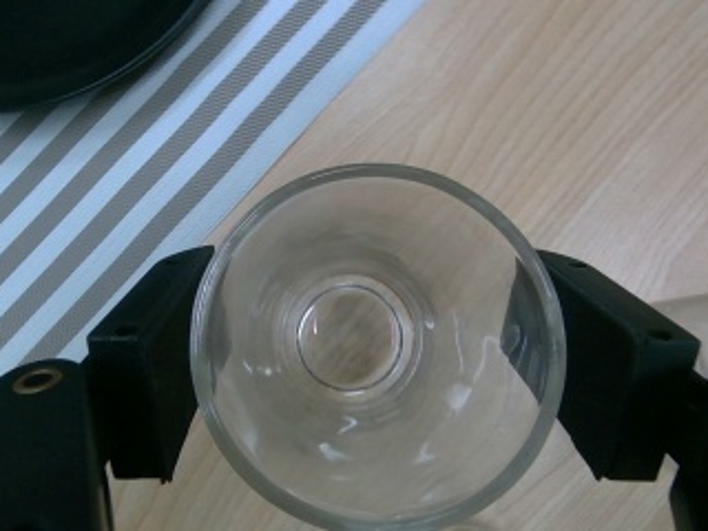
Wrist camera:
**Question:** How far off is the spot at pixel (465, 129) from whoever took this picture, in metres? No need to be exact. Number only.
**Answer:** 0.23

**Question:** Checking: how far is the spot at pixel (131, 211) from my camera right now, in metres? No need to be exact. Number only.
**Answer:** 0.22

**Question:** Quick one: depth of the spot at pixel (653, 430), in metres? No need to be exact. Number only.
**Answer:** 0.08

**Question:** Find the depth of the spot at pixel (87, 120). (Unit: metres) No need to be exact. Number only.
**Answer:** 0.23

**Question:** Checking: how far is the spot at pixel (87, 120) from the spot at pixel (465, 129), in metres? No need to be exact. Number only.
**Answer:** 0.18

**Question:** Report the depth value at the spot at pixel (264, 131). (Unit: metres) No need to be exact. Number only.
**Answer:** 0.23

